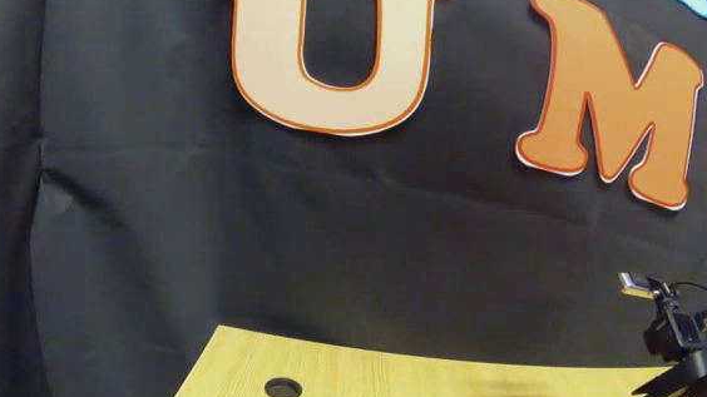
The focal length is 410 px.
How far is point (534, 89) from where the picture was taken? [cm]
41.0 centimeters.
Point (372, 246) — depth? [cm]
47.6 centimeters.
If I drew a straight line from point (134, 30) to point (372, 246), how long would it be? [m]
0.437 meters.
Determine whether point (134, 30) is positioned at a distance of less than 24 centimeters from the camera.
No.
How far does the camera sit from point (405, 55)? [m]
0.405 meters.
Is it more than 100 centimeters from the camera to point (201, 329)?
No.
